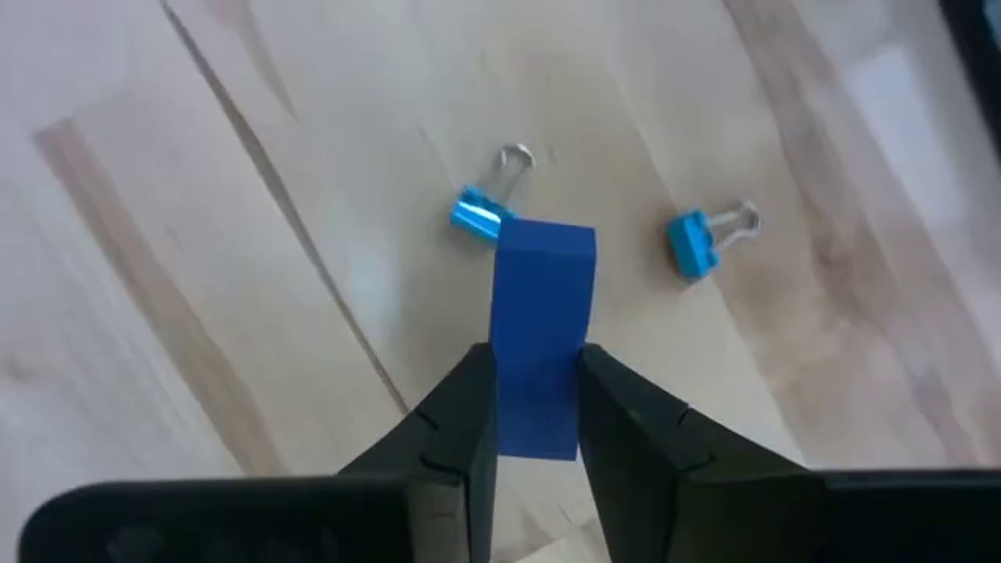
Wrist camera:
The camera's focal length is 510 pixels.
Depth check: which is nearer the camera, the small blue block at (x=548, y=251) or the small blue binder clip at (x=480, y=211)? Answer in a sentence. Of the small blue block at (x=548, y=251) and the small blue binder clip at (x=480, y=211), the camera is closer to the small blue block.
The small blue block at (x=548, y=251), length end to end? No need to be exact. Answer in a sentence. The overall length of the small blue block at (x=548, y=251) works out to 2 in.
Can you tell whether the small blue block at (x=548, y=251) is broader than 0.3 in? Yes.
